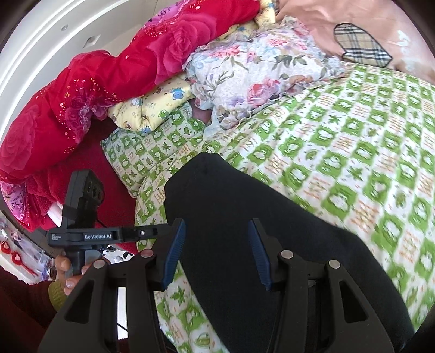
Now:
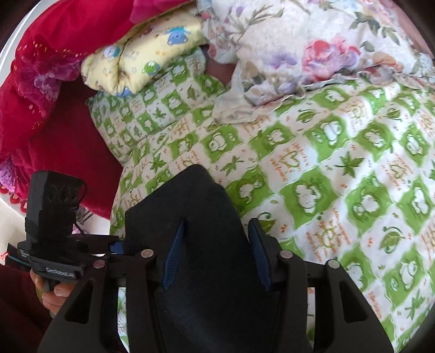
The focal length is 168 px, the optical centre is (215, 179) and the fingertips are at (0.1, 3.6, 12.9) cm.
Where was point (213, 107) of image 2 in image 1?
[202, 136]
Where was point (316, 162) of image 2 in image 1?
[261, 141]
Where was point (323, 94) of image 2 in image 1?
[261, 113]
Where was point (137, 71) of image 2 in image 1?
[155, 116]
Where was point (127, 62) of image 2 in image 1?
[147, 109]
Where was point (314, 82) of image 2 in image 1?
[256, 108]
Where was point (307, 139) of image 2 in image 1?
[254, 133]
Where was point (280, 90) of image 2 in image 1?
[238, 117]
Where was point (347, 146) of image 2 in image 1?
[276, 130]
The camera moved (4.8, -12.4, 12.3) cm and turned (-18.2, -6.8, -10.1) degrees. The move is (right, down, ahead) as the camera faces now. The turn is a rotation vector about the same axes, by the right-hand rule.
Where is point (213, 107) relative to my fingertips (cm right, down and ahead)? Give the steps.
Same point in image 1: (202, 136)
Lens distortion: too large to triangulate
Depth ≈ 24.8 cm
Right of the camera ≈ -0.3 cm
Down from the camera ≈ -11.4 cm
From the fingertips = (right, down, depth) - fingertips = (-0.3, -11.4, 24.8) - (0.1, 3.6, 12.9) = (-0.4, -15.0, 11.9) cm
Between the fingers? no
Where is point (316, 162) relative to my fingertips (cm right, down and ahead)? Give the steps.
Same point in image 1: (261, 141)
Lens distortion: large, but it mostly cancels out here
With the camera's turn undone = (261, 141) rotated by (18.2, 6.8, 10.1) degrees = (303, 88)
Shift in y = 88 - 162 = -74 px
Pixels from centre = 88 - 179 = -91 px
Depth = (focal length * move down - pixels from centre * move ahead) / shift = (168 * (-12.4) - (-91) * 12.3) / (-74) = (-2083.2 - (-1119.3)) / (-74) = -963.9 / (-74) = 13.0 cm
Right of the camera ≈ 9.0 cm
Down from the camera ≈ -1.5 cm
From the fingertips = (right, down, depth) - fingertips = (9.0, -1.5, 13.0) - (0.1, 3.6, 12.9) = (8.9, -5.1, 0.1) cm
Between the fingers? no
